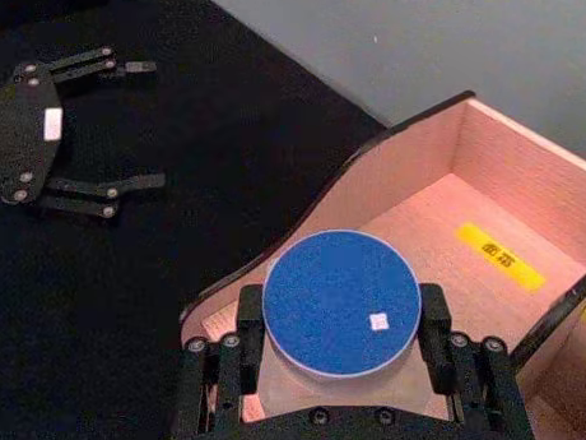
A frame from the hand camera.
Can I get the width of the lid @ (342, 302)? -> About 0.045 meters, judging by the image.
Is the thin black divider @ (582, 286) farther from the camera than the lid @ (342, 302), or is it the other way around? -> The thin black divider sits farther back.
